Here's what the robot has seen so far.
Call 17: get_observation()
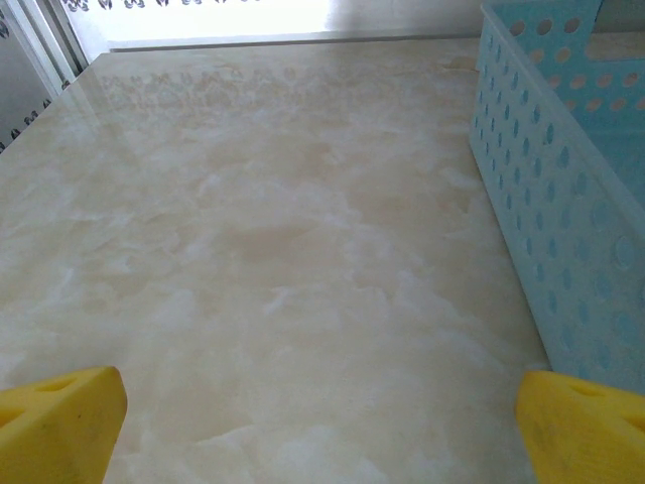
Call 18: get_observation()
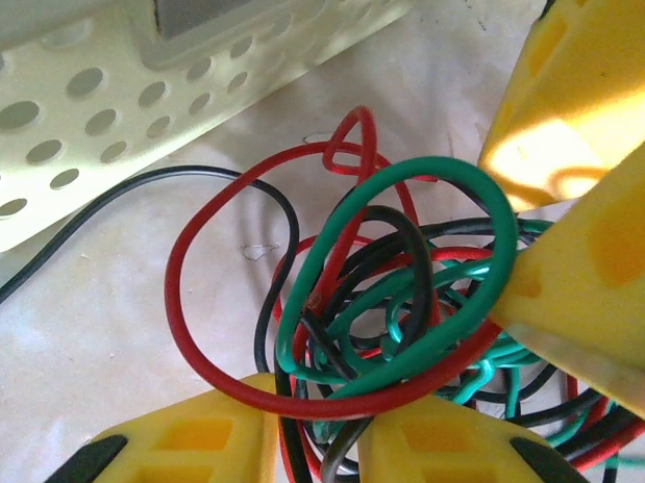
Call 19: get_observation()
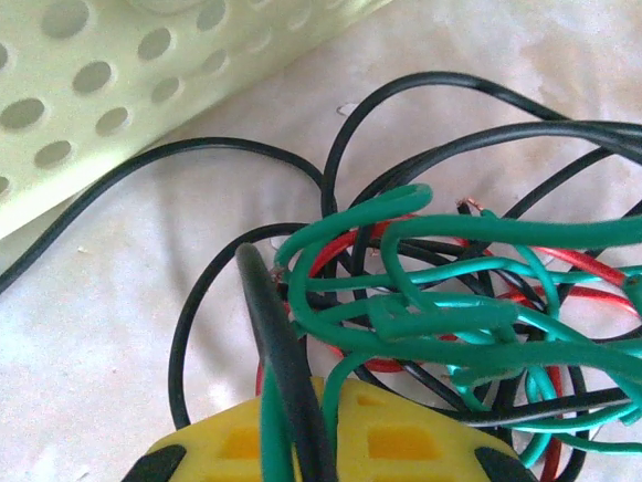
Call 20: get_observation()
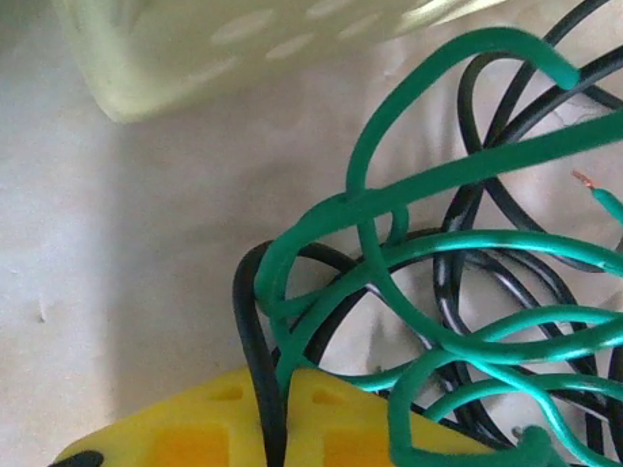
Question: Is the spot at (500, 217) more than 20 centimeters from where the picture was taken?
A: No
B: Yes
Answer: A

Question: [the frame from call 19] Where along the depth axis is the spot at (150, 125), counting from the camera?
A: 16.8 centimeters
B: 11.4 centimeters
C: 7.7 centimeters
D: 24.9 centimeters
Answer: B

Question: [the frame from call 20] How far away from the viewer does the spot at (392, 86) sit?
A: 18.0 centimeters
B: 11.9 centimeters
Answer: B

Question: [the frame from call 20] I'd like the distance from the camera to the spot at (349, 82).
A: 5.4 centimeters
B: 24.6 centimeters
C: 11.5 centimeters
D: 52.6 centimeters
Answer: C

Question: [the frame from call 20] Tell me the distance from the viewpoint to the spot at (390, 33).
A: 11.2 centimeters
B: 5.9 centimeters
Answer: A

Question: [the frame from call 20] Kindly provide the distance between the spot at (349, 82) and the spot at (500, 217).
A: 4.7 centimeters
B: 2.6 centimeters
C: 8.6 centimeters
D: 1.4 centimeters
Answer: A

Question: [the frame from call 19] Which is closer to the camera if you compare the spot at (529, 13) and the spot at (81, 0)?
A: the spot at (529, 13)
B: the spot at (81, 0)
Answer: B

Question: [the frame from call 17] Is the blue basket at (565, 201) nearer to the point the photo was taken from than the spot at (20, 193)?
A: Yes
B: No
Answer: A

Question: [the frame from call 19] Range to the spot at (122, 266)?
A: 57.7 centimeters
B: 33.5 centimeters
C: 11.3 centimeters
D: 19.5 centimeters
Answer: C

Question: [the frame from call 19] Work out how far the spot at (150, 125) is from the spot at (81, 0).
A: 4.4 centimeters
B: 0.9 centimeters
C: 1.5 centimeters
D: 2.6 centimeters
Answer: A

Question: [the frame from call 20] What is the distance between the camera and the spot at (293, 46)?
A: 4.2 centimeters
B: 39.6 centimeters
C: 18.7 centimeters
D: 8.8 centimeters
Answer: D

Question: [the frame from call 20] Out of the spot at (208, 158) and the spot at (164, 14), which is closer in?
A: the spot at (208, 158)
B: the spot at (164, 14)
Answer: B

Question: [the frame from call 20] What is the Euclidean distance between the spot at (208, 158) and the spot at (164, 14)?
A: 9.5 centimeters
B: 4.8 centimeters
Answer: B

